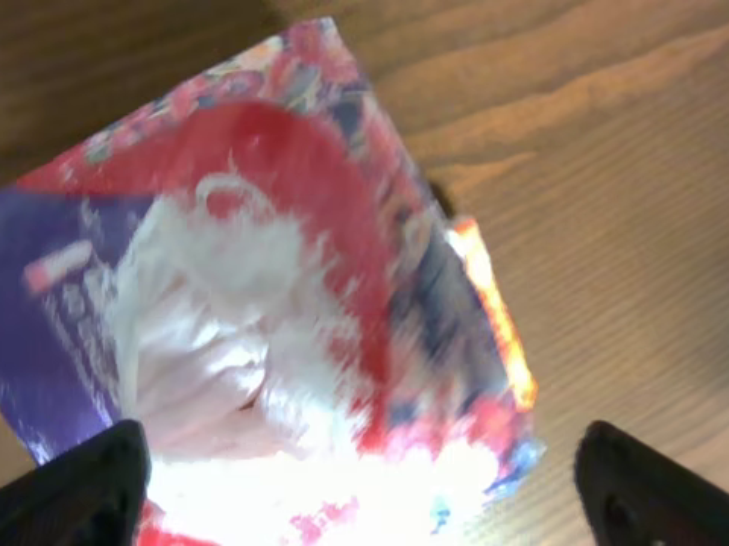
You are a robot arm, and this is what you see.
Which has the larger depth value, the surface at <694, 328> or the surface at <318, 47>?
The surface at <694, 328>

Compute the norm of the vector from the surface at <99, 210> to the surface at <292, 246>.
4.4 centimeters

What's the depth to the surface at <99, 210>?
10.8 centimeters

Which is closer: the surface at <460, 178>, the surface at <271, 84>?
The surface at <271, 84>

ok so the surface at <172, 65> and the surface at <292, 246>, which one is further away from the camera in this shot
The surface at <172, 65>

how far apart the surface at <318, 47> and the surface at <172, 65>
8.3 centimeters

